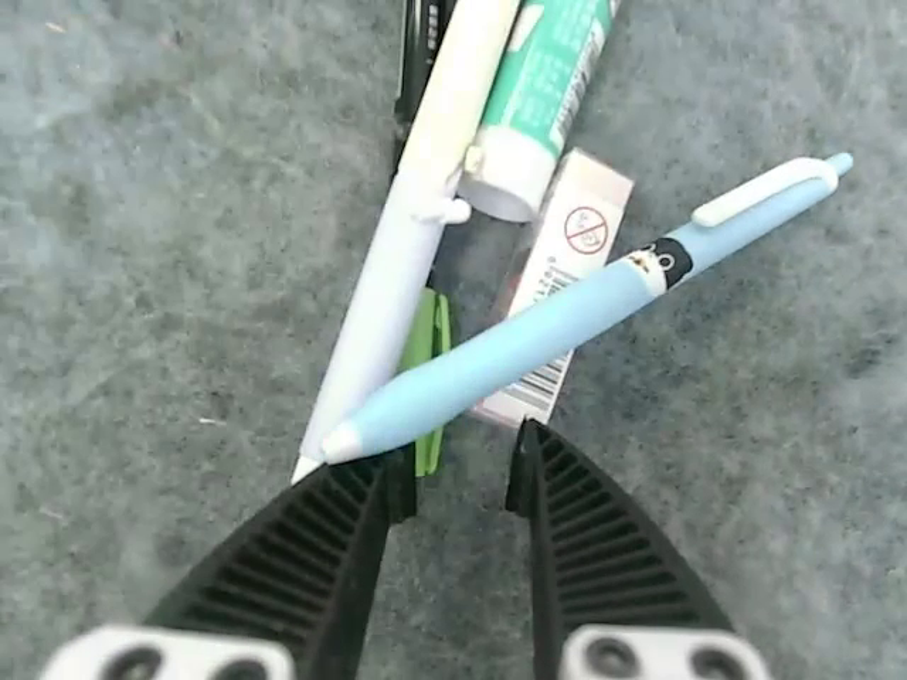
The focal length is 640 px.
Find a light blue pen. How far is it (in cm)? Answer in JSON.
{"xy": [569, 320], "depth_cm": 11.8}
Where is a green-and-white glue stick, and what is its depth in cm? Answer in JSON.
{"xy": [547, 87], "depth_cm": 12.5}
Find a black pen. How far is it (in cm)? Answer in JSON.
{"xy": [423, 44], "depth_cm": 13.0}
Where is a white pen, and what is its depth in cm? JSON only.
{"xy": [411, 225], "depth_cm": 11.7}
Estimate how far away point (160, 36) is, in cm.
13.4
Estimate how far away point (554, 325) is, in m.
0.118
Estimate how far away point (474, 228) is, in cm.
14.1
